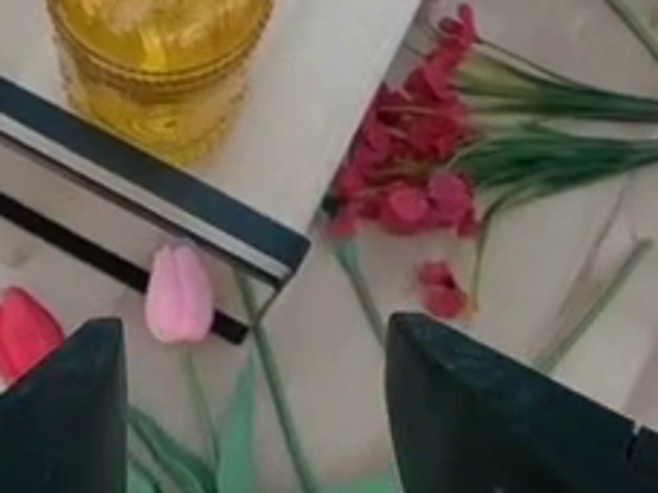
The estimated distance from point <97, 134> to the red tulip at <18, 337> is 157 mm.
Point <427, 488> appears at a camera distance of 98 mm.
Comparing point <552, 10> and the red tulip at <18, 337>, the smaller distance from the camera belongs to the red tulip at <18, 337>.
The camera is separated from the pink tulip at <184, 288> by 437 mm.
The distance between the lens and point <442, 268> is 480 mm.
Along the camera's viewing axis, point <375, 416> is 466 mm out.
